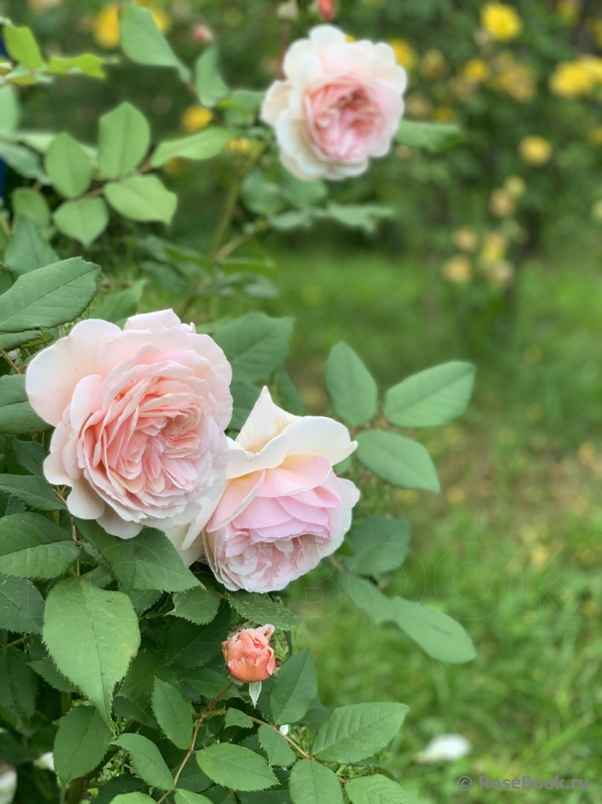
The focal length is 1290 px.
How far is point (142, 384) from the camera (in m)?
0.559
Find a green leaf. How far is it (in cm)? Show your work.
Location: (91, 637)
Edges: (75, 578), (108, 721)
Span in pixels = sqrt((108 - 75)**2 + (721 - 578)**2) = 147 px
Actual span ~ 6.4 cm
Distance = focal length * actual span / span in pixels = 1290 * 6.4 / 147 = 56.2 cm
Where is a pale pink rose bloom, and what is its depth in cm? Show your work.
Location: (135, 419)
Edges: (115, 325), (157, 526)
Span in pixels = sqrt((157 - 115)**2 + (526 - 325)**2) = 205 px
Actual span ~ 9.1 cm
Distance = focal length * actual span / span in pixels = 1290 * 9.1 / 205 = 57.3 cm
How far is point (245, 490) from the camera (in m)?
0.613
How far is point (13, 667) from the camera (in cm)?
70.3
